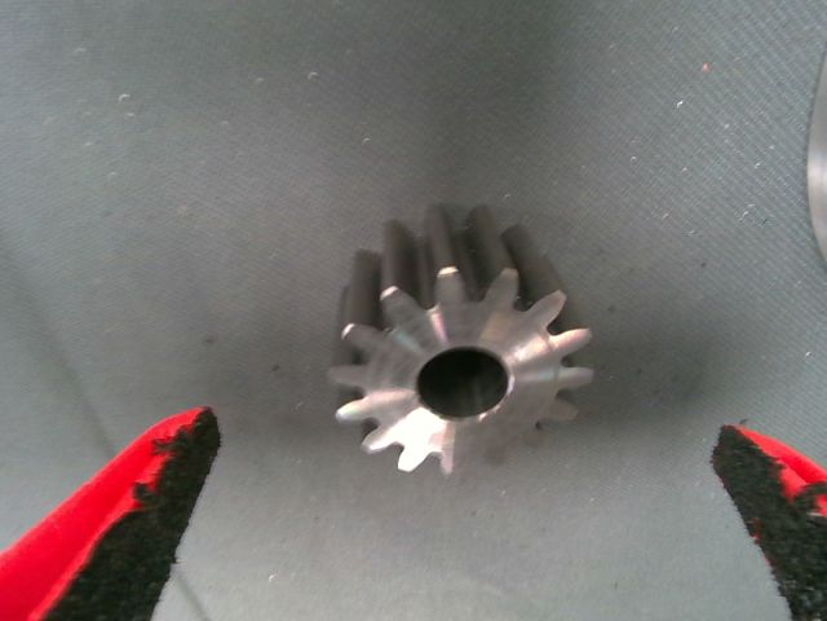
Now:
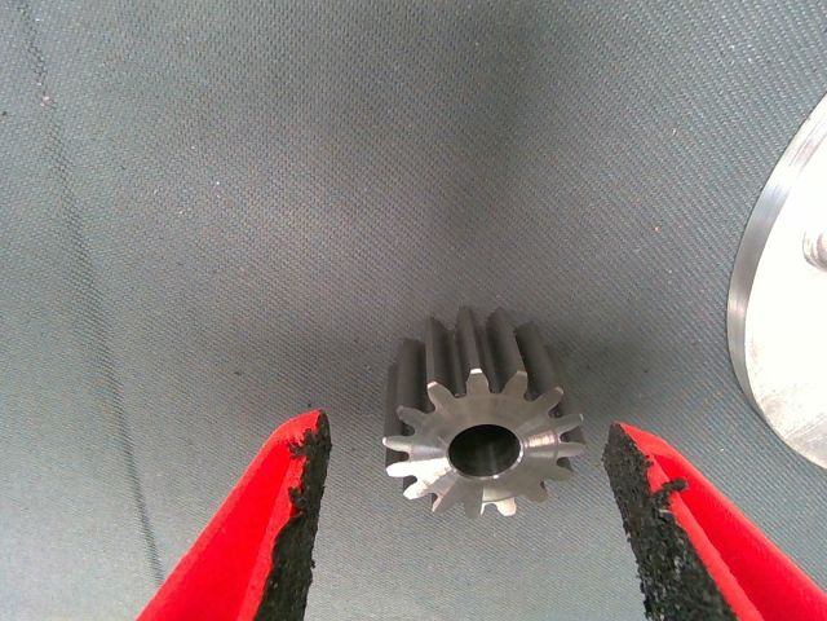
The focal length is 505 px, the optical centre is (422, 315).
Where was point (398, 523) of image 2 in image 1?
[431, 490]
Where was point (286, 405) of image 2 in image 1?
[275, 371]
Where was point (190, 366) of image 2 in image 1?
[153, 341]
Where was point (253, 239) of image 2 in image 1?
[188, 167]
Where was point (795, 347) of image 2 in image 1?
out of view
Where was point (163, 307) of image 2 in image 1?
[102, 272]
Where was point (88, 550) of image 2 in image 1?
hidden
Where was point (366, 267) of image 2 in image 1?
[335, 181]
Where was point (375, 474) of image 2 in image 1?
hidden
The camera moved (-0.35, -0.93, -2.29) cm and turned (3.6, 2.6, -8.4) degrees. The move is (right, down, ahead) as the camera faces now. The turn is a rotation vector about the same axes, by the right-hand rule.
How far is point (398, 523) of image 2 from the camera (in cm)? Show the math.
Same point in image 1: (431, 490)
Lens distortion: small
Corrected for the turn = (431, 490) rotated by (-3.6, -2.6, 8.4) degrees = (379, 524)
Parallax in x = 379 - 398 = -19 px
Pixels from centre = 379 - 422 = -43 px
Depth = (focal length · move right - pixels from centre · move ahead) / parallax = (505 · (-0.35) - (-43) · (-2.29)) / (-19) = (-176.75 - 98.47) / (-19) = -275.22 / (-19) = 14.5 cm
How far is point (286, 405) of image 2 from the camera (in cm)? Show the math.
Same point in image 1: (275, 371)
Lens distortion: small
Corrected for the turn = (275, 371) rotated by (-3.6, -2.6, 8.4) degrees = (239, 380)
Parallax in x = 239 - 286 = -47 px
Pixels from centre = 239 - 422 = -183 px
Depth = (focal length · move right - pixels from centre · move ahead) / parallax = (505 · (-0.35) - (-183) · (-2.29)) / (-47) = (-176.75 - 419.07) / (-47) = -595.82 / (-47) = 12.7 cm
